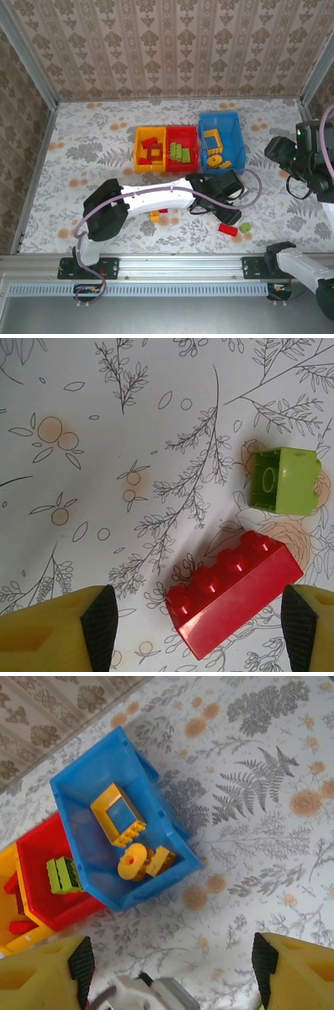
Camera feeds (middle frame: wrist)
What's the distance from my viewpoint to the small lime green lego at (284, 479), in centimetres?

15.3cm

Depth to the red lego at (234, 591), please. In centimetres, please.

14.9cm

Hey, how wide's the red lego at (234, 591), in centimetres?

3.1cm

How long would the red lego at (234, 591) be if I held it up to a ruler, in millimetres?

63mm

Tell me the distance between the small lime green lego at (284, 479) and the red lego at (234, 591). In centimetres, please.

5.7cm

